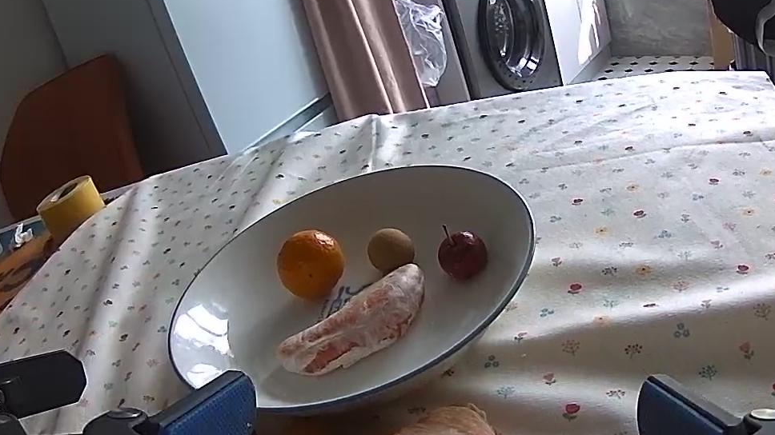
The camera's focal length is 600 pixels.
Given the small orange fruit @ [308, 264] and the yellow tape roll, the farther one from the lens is the yellow tape roll.
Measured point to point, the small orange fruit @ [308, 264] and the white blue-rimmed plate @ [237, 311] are 55 mm apart.
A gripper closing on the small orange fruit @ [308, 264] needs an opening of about 38 mm.
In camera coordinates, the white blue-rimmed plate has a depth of 337 mm.
